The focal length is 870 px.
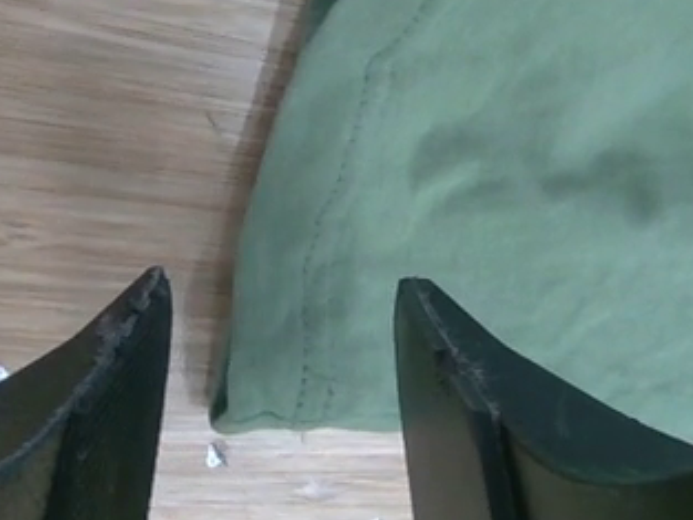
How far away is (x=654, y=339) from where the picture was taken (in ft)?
0.729

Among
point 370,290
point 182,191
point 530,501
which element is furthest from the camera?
point 370,290

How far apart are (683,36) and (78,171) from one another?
0.452ft

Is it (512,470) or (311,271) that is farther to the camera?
(311,271)

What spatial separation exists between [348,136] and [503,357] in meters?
0.078

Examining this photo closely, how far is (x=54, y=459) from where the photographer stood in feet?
0.253

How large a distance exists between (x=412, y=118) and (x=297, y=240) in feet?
0.113

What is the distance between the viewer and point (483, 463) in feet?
0.282

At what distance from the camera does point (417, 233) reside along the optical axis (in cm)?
18.6

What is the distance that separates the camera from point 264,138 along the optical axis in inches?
6.56

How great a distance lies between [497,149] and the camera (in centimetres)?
18.8

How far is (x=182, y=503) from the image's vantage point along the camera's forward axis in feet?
0.600

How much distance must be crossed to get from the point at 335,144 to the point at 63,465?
10.4cm

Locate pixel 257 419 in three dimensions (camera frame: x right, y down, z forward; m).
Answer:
(-0.018, 0.032, 0.182)

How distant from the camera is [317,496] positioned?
0.196 metres

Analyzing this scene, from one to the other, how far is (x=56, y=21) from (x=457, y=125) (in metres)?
0.083

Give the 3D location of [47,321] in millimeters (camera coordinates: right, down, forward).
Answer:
(-55, 11, 160)

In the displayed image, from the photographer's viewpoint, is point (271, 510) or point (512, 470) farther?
point (271, 510)

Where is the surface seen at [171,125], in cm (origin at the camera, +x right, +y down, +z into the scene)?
(-3.2, -2.5, 15.8)

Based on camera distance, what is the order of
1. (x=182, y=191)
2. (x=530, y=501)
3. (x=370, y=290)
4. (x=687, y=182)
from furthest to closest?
(x=687, y=182)
(x=370, y=290)
(x=182, y=191)
(x=530, y=501)

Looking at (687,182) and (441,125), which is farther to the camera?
(687,182)

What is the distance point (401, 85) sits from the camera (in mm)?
174

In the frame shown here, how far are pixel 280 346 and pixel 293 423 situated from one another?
18 millimetres
